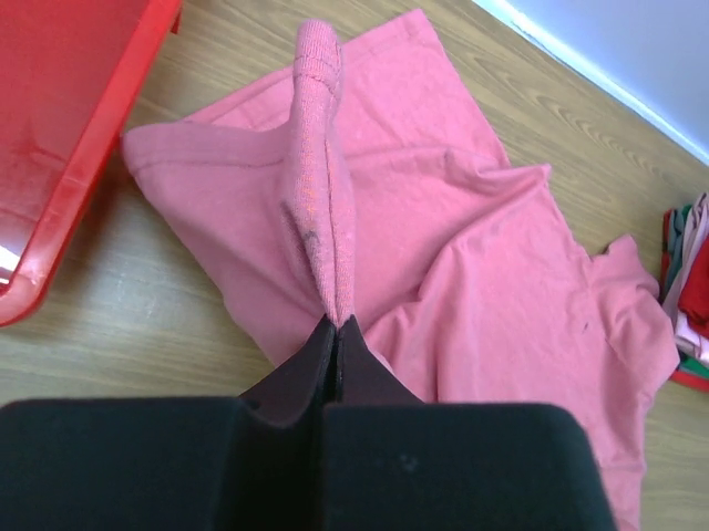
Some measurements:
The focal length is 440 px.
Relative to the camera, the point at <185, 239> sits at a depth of 0.224 m.
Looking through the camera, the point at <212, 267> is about 0.220 m away.
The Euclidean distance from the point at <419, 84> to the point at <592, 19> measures 0.248 m.
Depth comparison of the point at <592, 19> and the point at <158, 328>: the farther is the point at <592, 19>.
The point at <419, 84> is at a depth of 0.398 m.
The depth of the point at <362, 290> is 0.348 m.
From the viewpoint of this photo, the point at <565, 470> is 0.030 m away.
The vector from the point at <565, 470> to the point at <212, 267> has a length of 0.210 m.
